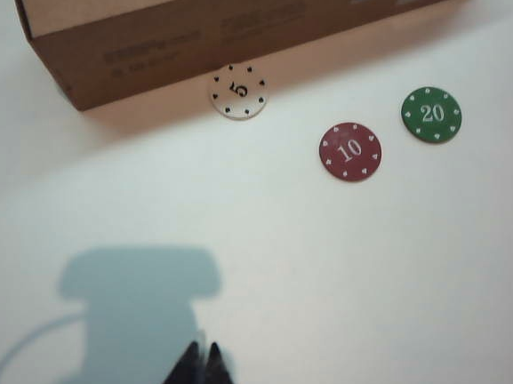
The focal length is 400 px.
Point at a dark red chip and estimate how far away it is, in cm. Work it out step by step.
Pixel: (351, 151)
Endpoints: (319, 152), (380, 152)
Size in pixels = 380 - 319 = 61 px
Physical size ≈ 3.9 cm
Depth = focal length × physical size / size in pixels = 400 × 3.9 / 61 = 25.6 cm
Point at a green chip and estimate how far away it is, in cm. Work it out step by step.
Pixel: (430, 116)
Endpoints: (410, 93), (453, 136)
Size in pixels = √((453 - 410)² + (136 - 93)²) = 61 px
Physical size ≈ 3.9 cm
Depth = focal length × physical size / size in pixels = 400 × 3.9 / 61 = 25.6 cm
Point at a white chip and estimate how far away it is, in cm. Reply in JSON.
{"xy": [237, 92], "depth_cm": 26.0}
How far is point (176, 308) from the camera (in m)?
0.228
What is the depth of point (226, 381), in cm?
8.1
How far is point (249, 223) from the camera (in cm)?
24.2
